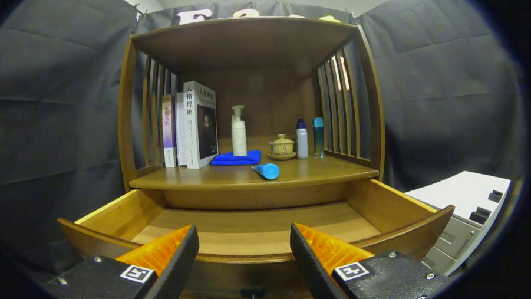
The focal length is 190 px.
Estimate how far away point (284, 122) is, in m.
0.686
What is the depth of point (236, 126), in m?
0.587
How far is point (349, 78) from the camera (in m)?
0.413
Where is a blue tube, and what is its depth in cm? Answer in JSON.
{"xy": [266, 169], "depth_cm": 36.0}
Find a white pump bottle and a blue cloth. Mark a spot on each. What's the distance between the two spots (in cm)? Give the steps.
White pump bottle: pixel (237, 124), depth ≈ 58.7 cm
Blue cloth: pixel (227, 159), depth ≈ 55.1 cm
Gap in the image plane ≈ 12.5 cm
Depth gap = 58.7 - 55.1 = 3.6 cm
Distance = √(gap in the image plane² + depth gap²) = √(12.5² + 3.6²) = 13.0 cm
